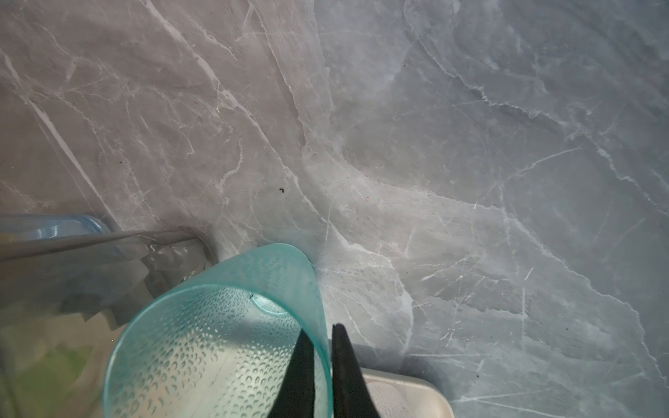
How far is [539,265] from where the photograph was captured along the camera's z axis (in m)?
0.197

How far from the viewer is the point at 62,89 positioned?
18.7cm

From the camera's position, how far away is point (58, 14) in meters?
0.185

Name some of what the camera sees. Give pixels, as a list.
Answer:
- tall teal glass (217, 347)

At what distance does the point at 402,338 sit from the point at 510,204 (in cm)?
13.9

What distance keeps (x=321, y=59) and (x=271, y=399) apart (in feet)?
0.697

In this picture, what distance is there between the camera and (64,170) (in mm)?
190

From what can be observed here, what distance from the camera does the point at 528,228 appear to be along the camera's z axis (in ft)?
0.643

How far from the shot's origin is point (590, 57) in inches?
7.49

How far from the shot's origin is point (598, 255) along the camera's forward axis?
0.197 metres

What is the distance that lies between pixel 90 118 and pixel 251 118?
0.421 feet

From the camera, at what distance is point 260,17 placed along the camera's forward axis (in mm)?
186

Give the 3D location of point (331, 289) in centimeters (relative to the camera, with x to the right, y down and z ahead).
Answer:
(0.4, 6.9, 19.6)

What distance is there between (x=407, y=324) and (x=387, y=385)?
0.050 metres

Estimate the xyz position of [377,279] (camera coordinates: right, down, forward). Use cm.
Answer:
(4.3, 6.1, 19.6)
